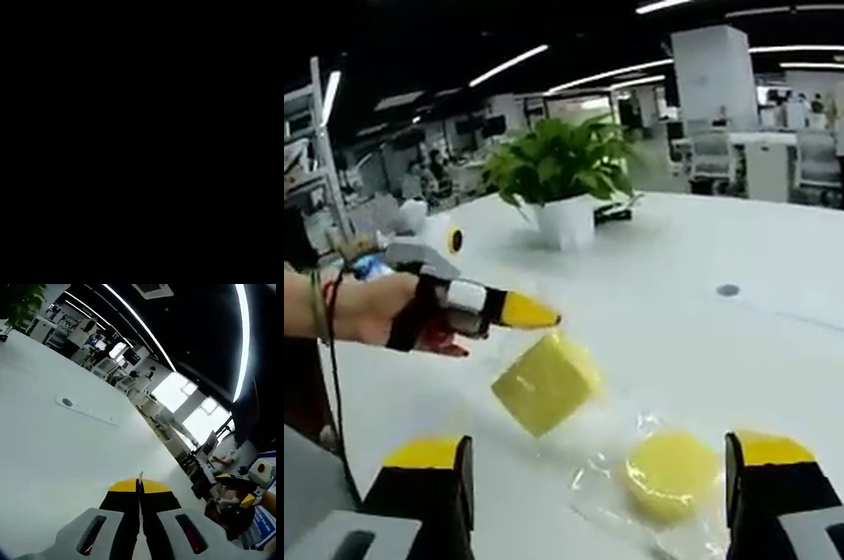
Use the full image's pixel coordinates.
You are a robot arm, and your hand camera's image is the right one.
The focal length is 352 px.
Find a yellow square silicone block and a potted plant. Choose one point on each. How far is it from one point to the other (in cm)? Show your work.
Yellow square silicone block: pixel (547, 381), depth ~ 29.9 cm
Potted plant: pixel (560, 167), depth ~ 74.7 cm
Gap in the image plane ~ 35.0 cm
Depth gap = 74.7 - 29.9 = 44.8 cm
Straight-line distance = sqrt(gap in the image plane**2 + depth gap**2) = sqrt(35.0**2 + 44.8**2) = 56.9 cm
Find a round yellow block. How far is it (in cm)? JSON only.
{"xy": [672, 469], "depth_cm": 25.3}
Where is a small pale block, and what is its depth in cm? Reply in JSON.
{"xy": [688, 549], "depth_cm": 21.5}
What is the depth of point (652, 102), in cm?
520.0
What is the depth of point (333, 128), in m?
4.25
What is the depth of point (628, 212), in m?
1.02
